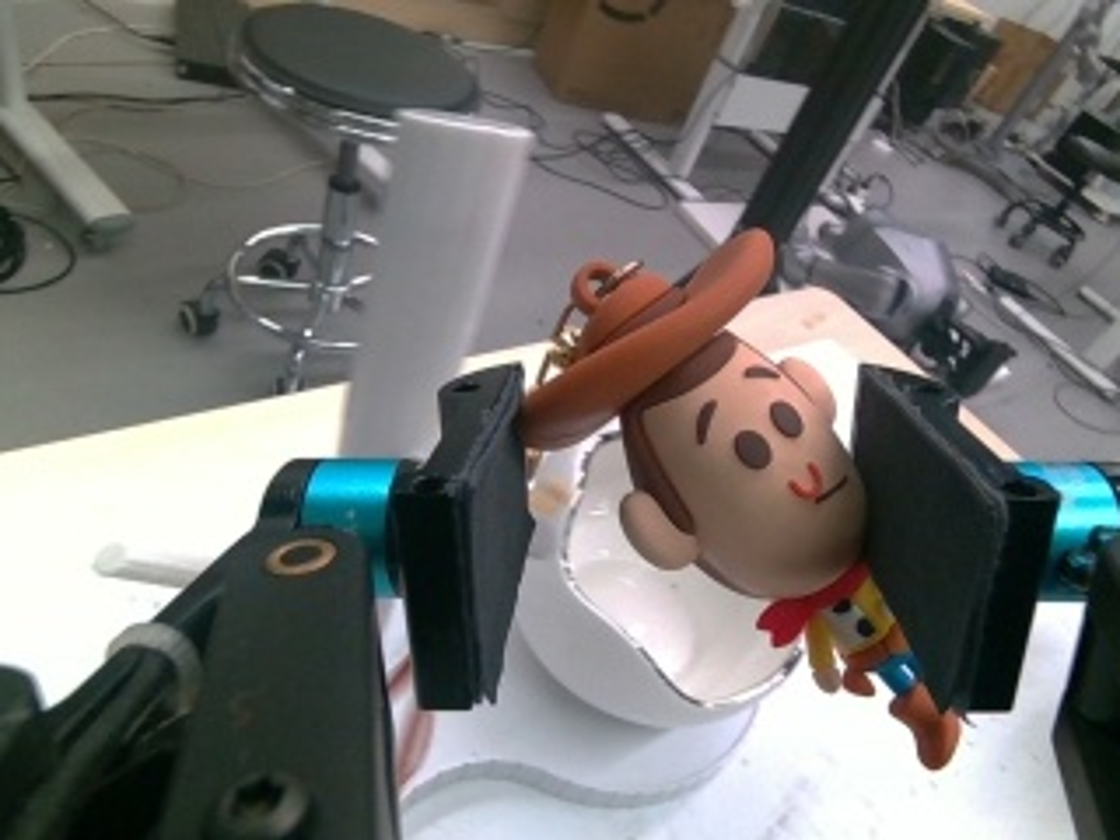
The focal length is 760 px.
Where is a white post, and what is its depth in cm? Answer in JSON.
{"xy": [439, 264], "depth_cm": 12.4}
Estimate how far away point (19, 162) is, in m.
1.34
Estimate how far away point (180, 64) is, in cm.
175.0
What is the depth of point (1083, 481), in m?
0.08
